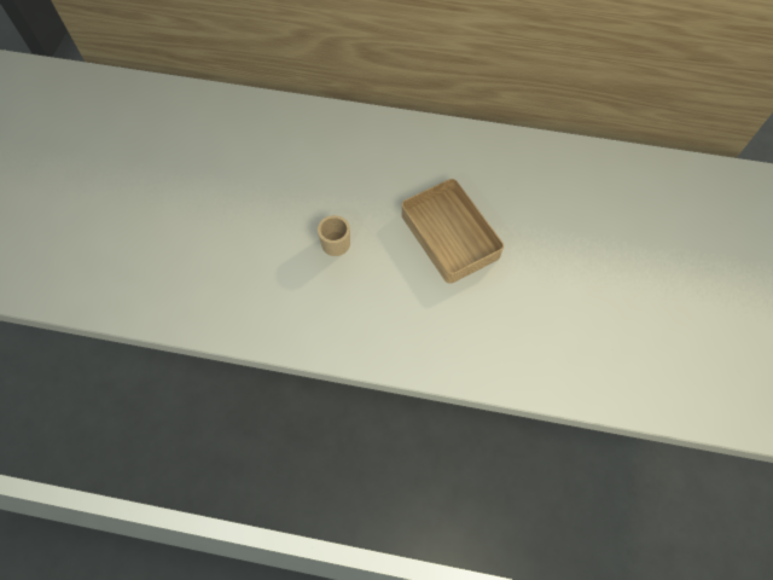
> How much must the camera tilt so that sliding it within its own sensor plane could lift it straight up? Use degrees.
64
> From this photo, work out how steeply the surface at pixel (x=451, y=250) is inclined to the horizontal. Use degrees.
0
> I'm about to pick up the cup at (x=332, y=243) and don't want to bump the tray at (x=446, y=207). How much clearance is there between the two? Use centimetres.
9.6
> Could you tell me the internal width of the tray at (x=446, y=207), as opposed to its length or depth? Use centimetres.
10.1
